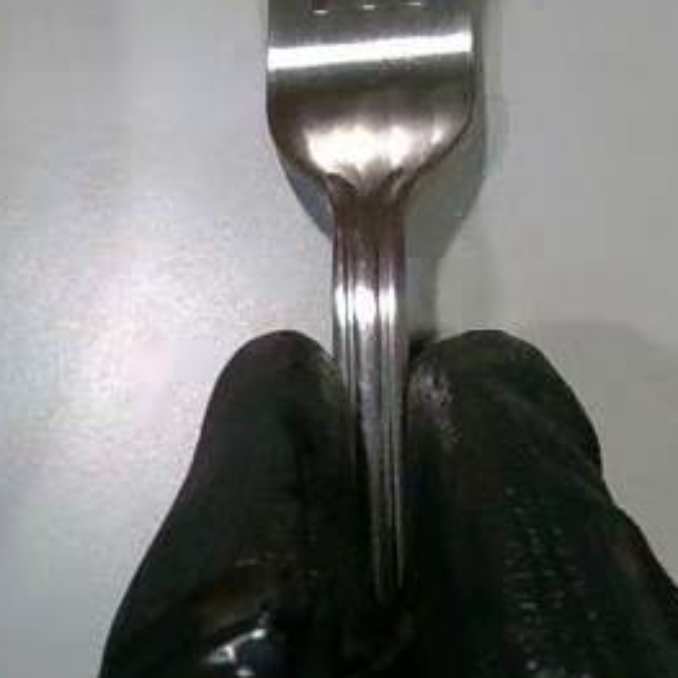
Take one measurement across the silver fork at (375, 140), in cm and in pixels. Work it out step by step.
Actual size ≈ 1.9 cm
Edge pixels: (278, 144), (458, 137)
Apparent size = √((458 - 278)² + (144 - 137)²) = 180 px
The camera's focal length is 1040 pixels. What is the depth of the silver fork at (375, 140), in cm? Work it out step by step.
Depth = focal length · actual size / apparent size = 1040 · 1.9 / 180 = 11.0 cm
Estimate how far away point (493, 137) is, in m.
0.12
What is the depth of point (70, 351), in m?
0.11
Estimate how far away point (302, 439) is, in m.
0.08
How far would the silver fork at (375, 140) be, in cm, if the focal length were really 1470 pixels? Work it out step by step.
Depth = focal length · actual size / apparent size = 1470 · 1.9 / 180 = 15.5 cm
